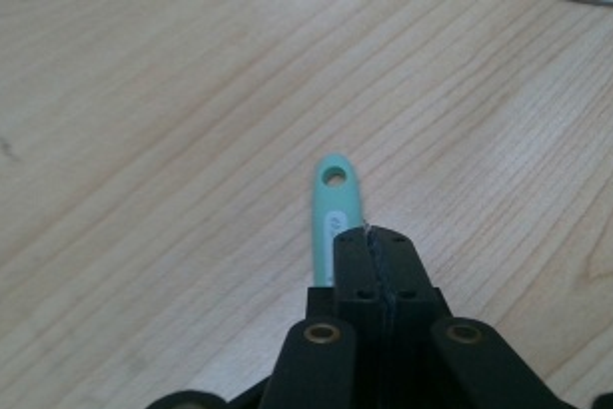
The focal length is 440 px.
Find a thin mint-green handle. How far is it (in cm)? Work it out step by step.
Pixel: (336, 198)
Edges: (314, 219), (362, 221)
Size in the image = √((362 - 314)² + (221 - 219)²) = 48 px
True size ≈ 1.5 cm
Distance = focal length × true size / size in the image = 440 × 1.5 / 48 = 13.8 cm
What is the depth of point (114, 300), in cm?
13.7
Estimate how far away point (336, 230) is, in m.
0.118
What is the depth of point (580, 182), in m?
0.132
